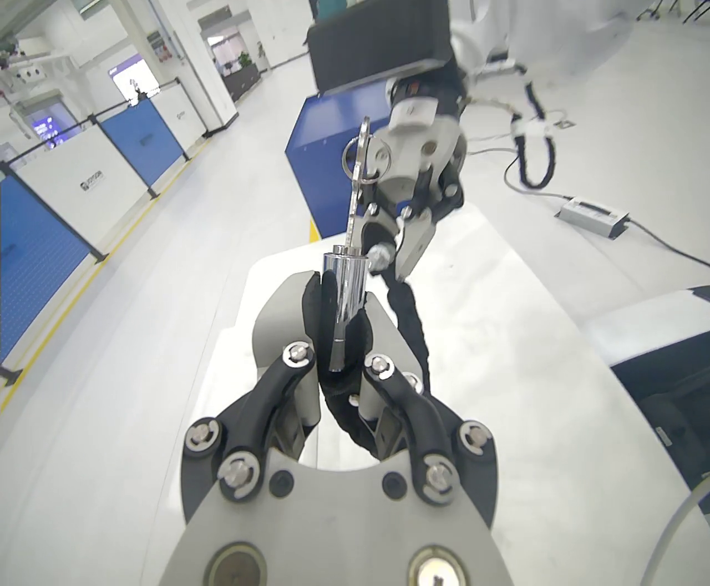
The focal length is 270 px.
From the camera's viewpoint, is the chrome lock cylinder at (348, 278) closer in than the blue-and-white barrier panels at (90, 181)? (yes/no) Yes
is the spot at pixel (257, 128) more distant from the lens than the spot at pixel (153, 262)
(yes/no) Yes
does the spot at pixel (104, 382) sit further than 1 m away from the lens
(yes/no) Yes
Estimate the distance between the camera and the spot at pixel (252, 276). 0.71 m
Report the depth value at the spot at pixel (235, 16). 4.90 m
